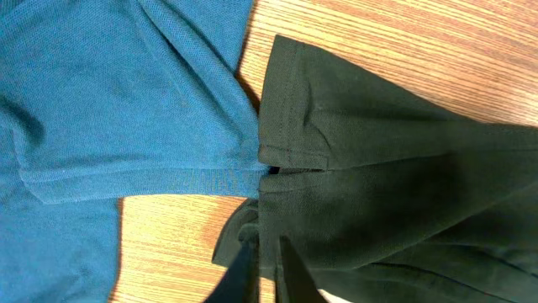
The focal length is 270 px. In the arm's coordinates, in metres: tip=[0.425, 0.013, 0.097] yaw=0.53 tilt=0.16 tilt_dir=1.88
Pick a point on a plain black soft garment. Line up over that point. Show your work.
Plain black soft garment: pixel (398, 198)
Spot straight below the gripper: (263, 165)
Error right in the picture ~ 0.097 m
Error up in the picture ~ -0.027 m
Picture right, in the arm's axes = (cos(yaw), sin(yaw)) = (cos(0.53), sin(0.53)) = (0.863, 0.506)
Picture up, in the arm's axes = (-sin(yaw), cos(yaw)) = (-0.506, 0.863)
Move = error right * picture right + error up * picture up = 0.097 * (0.863, 0.506) + (-0.027) * (-0.506, 0.863) = (0.097, 0.026) m
Goal = tip + move = (0.425, 0.013) + (0.097, 0.026) = (0.522, 0.039) m
Length of the move = sqrt(0.097**2 + 0.026**2) = 0.100 m
Lined up before the move (within 0.02 m)? 0.100 >= 0.02, so no
